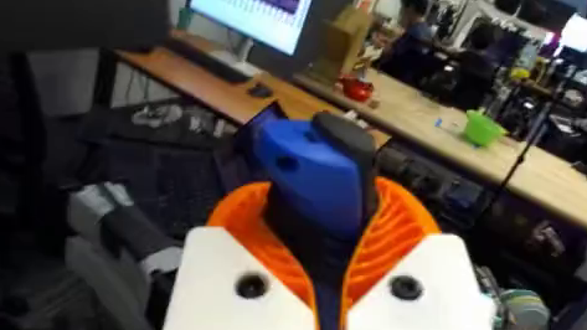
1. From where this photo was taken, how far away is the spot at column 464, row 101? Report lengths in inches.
152.6
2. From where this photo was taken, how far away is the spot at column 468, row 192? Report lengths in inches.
124.9
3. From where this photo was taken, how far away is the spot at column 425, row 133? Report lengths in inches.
89.7
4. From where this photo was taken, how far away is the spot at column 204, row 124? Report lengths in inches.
126.6
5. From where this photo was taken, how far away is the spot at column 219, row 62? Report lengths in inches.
82.8
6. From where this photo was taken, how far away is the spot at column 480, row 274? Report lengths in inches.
45.1
